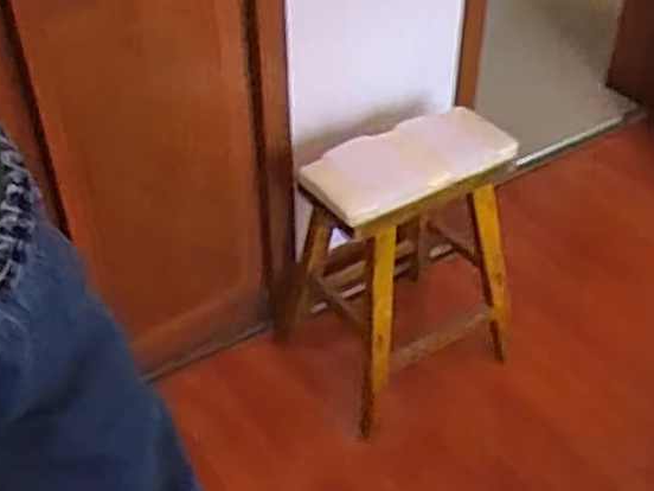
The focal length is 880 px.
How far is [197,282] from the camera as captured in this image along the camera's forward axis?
169.8 centimetres

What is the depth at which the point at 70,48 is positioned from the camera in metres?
1.28

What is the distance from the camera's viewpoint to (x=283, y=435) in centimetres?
173.0

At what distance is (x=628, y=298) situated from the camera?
2.03 metres

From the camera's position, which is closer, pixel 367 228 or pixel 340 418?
pixel 367 228

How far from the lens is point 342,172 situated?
5.043 ft

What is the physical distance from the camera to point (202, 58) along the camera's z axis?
1.45 m

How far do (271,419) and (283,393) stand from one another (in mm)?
64

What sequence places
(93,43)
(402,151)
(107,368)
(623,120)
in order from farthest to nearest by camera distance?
(623,120) > (402,151) > (93,43) > (107,368)

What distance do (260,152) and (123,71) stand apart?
0.38 meters

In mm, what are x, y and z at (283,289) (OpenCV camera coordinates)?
(-91, 94, 1853)

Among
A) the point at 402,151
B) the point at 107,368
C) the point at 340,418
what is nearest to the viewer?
the point at 107,368

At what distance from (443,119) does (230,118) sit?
0.39m

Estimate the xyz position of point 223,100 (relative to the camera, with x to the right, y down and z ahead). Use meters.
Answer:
(-0.180, -0.253, 1.522)

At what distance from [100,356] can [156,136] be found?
105.7 cm

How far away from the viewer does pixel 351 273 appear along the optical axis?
6.029 ft

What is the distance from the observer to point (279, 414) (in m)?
1.76

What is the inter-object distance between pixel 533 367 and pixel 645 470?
0.29 m

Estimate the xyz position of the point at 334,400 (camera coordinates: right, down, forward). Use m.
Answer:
(0.016, 0.315, 1.795)

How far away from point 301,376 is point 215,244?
348mm

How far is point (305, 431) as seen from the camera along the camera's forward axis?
1.74m

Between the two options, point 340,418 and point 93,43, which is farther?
point 340,418

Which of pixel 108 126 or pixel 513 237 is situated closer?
pixel 108 126
